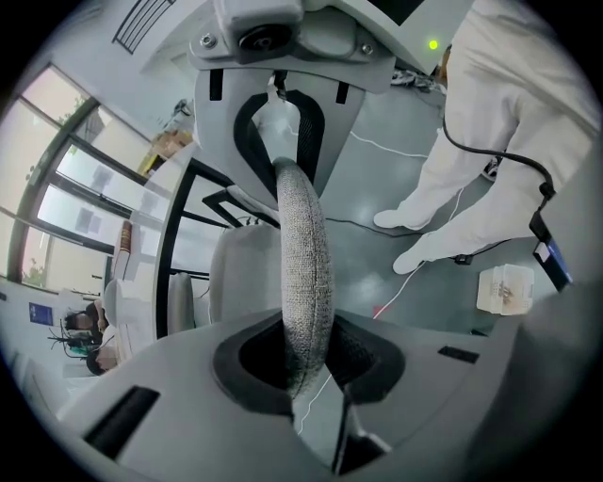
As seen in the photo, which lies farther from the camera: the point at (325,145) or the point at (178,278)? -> The point at (178,278).
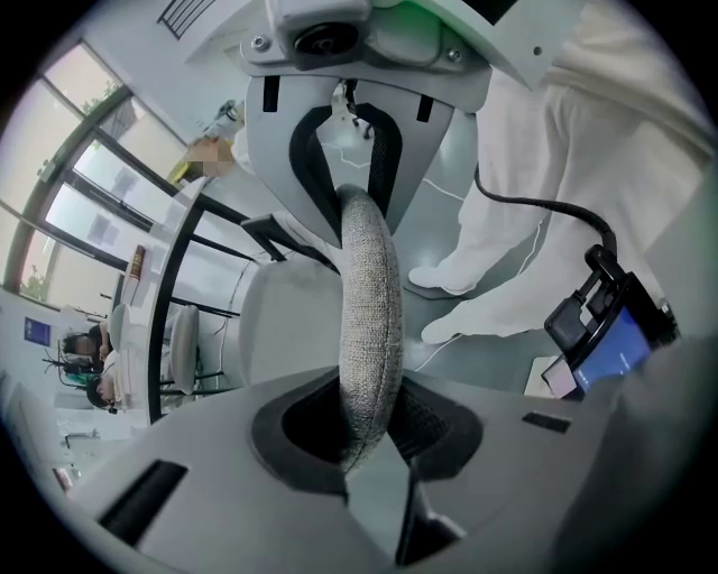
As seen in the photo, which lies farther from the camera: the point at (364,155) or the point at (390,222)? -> The point at (364,155).
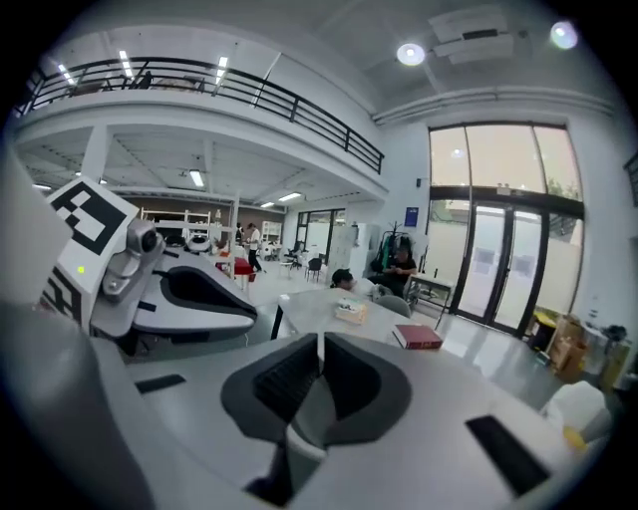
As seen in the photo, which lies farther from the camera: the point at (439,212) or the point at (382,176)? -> The point at (382,176).
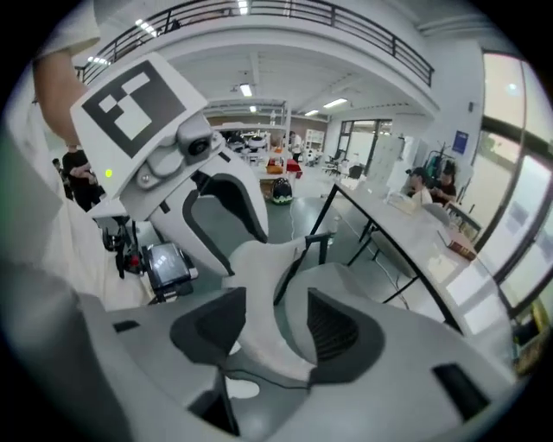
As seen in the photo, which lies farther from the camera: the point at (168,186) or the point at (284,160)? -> The point at (284,160).
